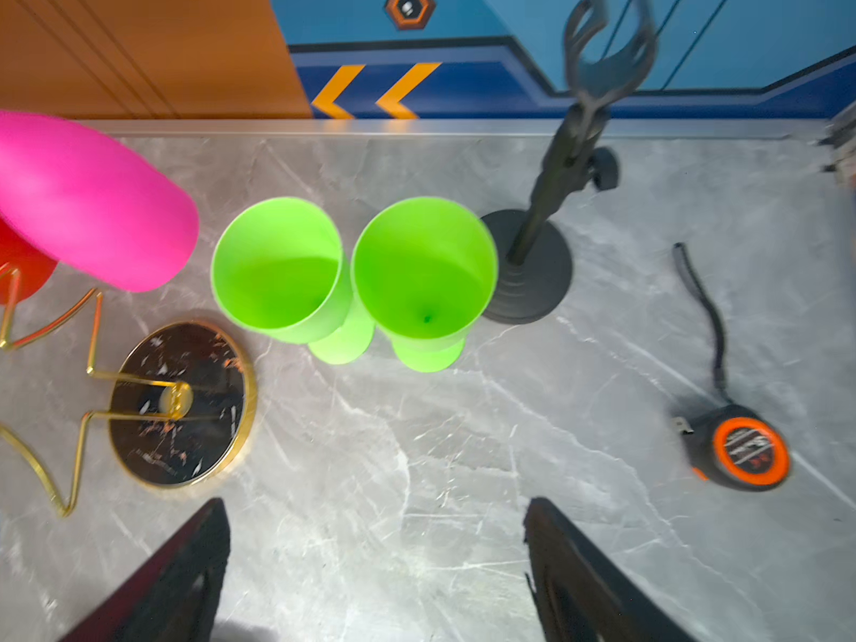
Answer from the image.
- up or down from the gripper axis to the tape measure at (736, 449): down
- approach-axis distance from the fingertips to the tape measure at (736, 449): 13 cm
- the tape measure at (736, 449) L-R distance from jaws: right 27 cm
